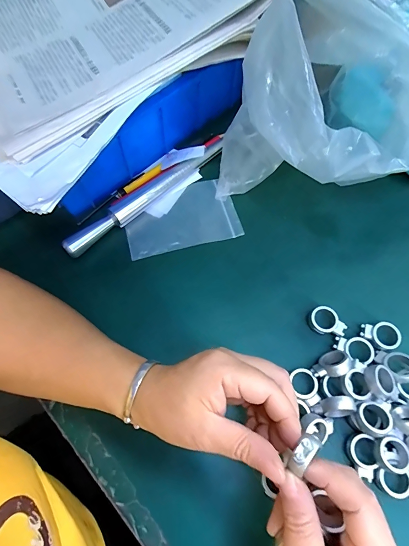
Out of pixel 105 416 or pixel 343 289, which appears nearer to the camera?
pixel 105 416

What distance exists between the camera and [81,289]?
13.26 inches

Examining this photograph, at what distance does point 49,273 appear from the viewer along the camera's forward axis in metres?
0.335

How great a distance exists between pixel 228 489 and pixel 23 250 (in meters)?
0.311

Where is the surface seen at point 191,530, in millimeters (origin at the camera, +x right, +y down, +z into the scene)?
(-12, 202, 243)

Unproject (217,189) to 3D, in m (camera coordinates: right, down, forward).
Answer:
(0.013, -0.095, 0.363)

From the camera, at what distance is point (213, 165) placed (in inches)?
14.92

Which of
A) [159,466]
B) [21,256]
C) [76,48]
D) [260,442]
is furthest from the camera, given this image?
[21,256]

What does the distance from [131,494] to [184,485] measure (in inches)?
1.72

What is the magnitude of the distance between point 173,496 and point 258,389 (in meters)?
0.132

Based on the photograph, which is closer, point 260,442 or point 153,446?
point 260,442

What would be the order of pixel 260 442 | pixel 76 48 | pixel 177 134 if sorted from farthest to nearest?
pixel 177 134 > pixel 76 48 > pixel 260 442

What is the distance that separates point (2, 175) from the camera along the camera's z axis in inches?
10.49

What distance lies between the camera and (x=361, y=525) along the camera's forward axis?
0.171m

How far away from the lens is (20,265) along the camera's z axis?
1.098 ft

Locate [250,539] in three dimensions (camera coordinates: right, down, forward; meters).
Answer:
(0.034, 0.205, 0.241)

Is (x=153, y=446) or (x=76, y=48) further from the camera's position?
(x=76, y=48)

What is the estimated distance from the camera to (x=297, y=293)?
328 millimetres

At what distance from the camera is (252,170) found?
354mm

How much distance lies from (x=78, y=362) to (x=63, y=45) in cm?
30.1

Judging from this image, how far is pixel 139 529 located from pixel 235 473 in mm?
87

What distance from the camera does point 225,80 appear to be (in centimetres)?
36.4

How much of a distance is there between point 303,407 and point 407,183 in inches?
11.16
